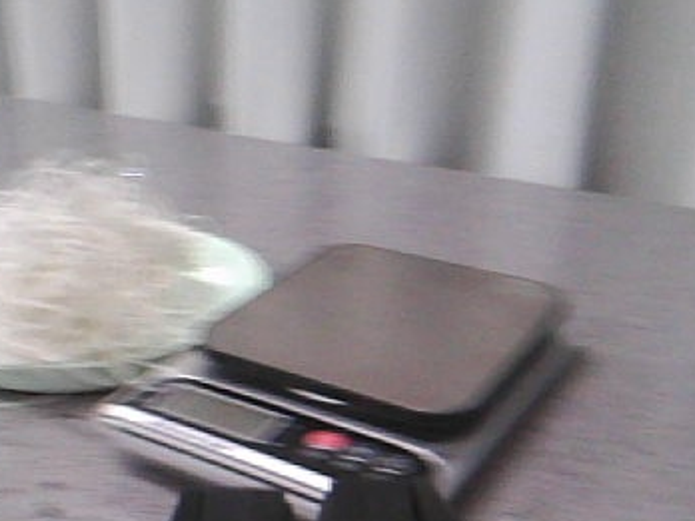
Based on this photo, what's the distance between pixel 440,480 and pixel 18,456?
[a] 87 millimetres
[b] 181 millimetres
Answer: [b] 181 millimetres
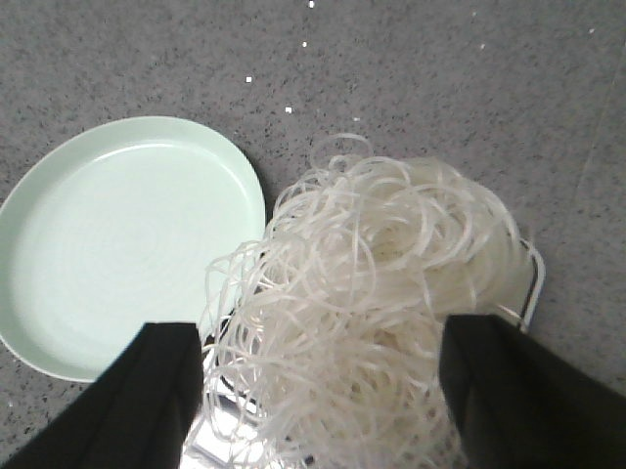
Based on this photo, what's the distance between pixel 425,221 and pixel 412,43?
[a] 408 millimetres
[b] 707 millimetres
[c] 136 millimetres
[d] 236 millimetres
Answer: [d] 236 millimetres
